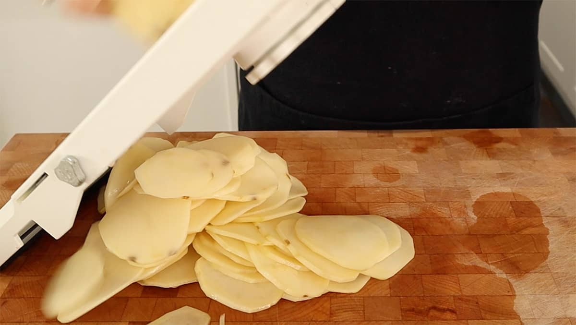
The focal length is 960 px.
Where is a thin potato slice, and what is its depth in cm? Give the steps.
Position in the image: (145, 227)
Edges: (101, 235), (189, 219)
Size in the image = √((189 − 101)² + (235 − 219)²) = 89 px
Real size ≈ 7.5 cm
Distance from the camera = focal length × real size / size in the image = 960 × 7.5 / 89 = 80.9 cm
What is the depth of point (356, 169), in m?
0.956
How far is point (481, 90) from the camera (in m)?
1.029
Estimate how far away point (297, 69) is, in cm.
102.4
